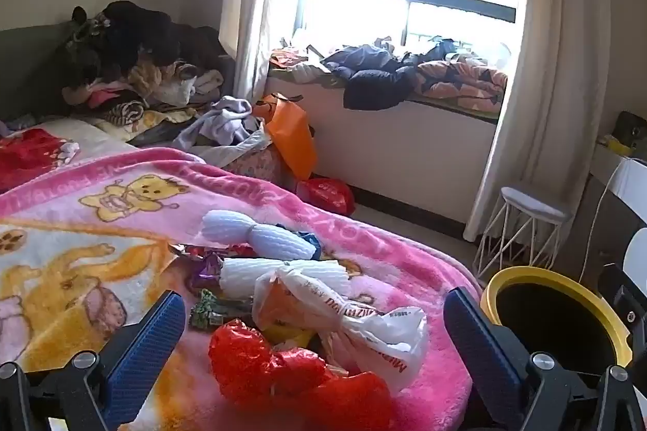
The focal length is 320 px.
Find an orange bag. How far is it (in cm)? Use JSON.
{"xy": [285, 121], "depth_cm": 155.3}
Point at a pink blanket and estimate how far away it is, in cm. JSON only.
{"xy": [48, 279], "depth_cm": 30.1}
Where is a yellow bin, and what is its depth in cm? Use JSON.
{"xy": [552, 314], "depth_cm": 39.6}
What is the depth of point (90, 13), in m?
1.49
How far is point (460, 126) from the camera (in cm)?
138.7
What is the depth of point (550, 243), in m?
1.03
